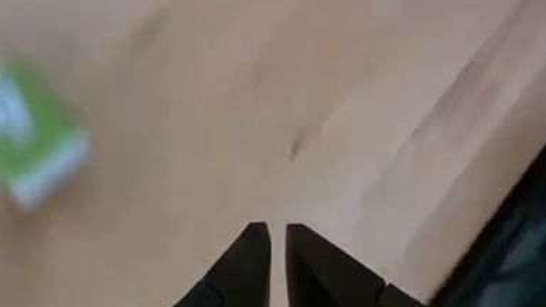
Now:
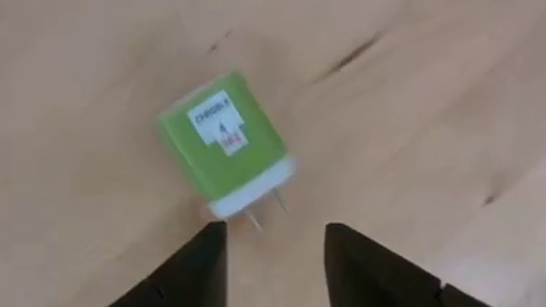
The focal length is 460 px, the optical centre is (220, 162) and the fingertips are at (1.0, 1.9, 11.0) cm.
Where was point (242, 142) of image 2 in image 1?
[30, 129]
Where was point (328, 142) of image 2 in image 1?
[127, 109]
